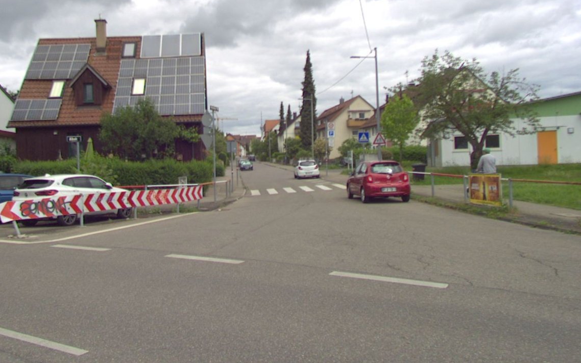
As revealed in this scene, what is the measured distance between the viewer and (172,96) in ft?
86.8

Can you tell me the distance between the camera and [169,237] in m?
11.0

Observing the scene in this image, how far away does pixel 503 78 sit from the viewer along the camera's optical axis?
2983cm

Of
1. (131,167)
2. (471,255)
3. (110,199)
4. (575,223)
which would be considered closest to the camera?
(471,255)

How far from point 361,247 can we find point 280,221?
186 inches

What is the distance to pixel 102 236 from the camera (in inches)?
453

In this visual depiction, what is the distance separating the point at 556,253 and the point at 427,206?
8824mm

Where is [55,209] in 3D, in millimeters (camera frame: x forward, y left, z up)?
(12715, 6163, -725)

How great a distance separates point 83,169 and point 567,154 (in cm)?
3129

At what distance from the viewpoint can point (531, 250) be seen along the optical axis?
916 cm

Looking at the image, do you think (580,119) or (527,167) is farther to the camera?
(580,119)

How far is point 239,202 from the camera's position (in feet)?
78.4

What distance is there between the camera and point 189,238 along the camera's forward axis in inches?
423

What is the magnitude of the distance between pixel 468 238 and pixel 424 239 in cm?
85

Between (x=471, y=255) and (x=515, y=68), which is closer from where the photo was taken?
(x=471, y=255)

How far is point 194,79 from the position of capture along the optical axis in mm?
27575

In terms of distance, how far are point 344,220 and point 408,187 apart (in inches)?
226

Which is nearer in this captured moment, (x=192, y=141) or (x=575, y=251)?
(x=575, y=251)

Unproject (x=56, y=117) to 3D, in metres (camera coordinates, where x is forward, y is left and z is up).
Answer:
(24.91, 12.10, 3.22)

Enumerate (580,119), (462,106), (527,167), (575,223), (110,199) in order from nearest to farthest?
(575,223), (110,199), (462,106), (527,167), (580,119)

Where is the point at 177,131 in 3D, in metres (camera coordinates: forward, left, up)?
(25.20, 5.70, 2.43)

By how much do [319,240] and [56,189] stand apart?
26.9 feet

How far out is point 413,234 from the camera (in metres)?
11.1
